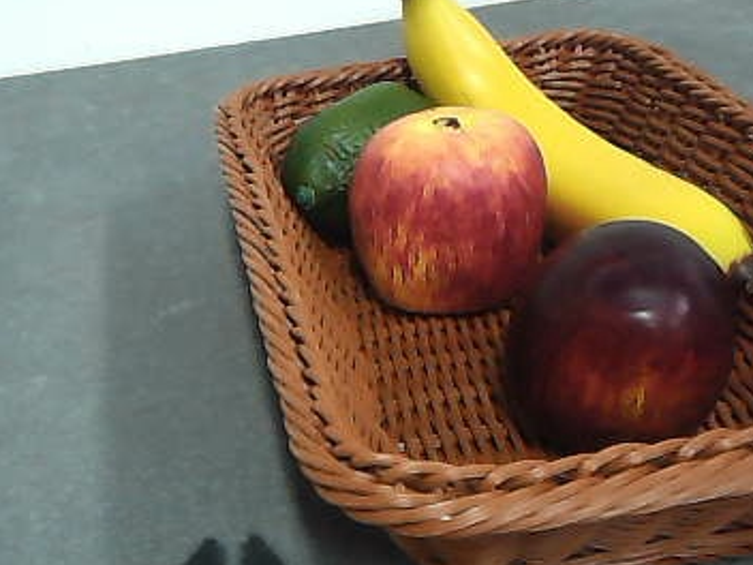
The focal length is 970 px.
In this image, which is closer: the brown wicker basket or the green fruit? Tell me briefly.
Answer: The brown wicker basket, I think.
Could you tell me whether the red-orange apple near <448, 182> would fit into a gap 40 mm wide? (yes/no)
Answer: no
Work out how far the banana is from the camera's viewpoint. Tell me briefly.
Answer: Its depth is about 351 mm.
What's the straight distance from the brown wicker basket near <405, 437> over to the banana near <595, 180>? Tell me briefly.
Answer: They're about 125 mm apart.
